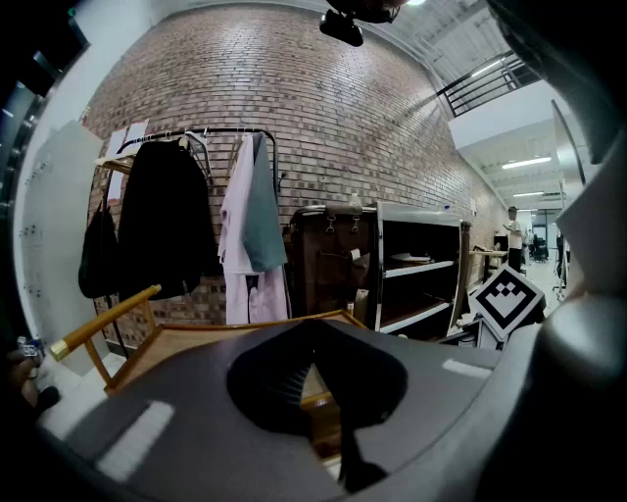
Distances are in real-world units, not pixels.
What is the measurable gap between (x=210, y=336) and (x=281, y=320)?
0.263 metres

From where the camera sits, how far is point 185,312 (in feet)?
2.460

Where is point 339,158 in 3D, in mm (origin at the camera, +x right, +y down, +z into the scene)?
(194, -696, 1026)

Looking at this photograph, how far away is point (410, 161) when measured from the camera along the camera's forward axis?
129.7 cm

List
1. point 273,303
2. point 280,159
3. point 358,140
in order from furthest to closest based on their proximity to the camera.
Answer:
point 358,140, point 280,159, point 273,303

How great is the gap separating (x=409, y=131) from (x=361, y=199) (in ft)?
4.178

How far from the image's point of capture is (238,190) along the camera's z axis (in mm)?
429

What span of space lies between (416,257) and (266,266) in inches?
35.69

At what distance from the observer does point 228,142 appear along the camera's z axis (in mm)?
774

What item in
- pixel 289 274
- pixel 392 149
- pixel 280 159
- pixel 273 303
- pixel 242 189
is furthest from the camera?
pixel 392 149

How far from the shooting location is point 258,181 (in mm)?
441

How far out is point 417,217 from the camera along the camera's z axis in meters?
0.628

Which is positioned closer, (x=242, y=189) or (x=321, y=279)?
(x=242, y=189)

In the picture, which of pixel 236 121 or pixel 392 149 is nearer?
pixel 236 121

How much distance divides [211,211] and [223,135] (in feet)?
1.748

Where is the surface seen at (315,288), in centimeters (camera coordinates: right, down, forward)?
(0.7, 16.2, 58.7)

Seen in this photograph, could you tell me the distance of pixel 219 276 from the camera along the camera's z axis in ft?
2.698

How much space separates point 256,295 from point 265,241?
0.823ft

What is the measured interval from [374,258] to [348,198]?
624mm

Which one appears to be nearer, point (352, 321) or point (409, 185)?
point (352, 321)

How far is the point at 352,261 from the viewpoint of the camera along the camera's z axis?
53.4 cm

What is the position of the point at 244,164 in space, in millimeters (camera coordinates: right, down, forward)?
(-238, -289, 438)

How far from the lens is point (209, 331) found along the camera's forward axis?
347mm
